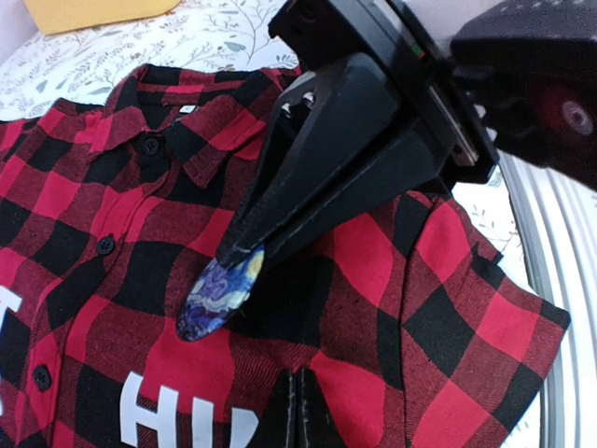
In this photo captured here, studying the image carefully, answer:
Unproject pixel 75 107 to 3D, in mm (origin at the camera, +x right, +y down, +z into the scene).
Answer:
(-211, -107, 242)

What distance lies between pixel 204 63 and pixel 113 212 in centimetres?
19.3

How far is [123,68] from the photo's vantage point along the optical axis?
29.2cm

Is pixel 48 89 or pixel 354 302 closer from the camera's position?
pixel 354 302

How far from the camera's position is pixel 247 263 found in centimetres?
9.3

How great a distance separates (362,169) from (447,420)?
118mm

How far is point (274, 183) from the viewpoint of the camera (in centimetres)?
9.5

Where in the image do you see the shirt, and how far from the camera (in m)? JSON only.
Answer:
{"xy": [373, 262], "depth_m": 0.144}

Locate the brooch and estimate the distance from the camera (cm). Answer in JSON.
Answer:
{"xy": [216, 297], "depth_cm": 9.4}

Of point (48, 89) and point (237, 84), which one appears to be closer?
point (237, 84)

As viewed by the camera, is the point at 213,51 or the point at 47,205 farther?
the point at 213,51

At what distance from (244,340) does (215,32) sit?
360 mm

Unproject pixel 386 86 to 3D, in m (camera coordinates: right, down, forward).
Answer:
(0.026, -0.038, 0.083)

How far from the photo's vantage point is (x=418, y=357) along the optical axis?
0.13 metres

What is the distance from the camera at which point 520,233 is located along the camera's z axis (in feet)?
0.66

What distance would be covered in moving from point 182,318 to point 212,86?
0.21m

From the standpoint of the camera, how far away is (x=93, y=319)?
12.2 centimetres

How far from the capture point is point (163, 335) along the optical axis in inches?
4.51

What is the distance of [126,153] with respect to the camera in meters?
0.21
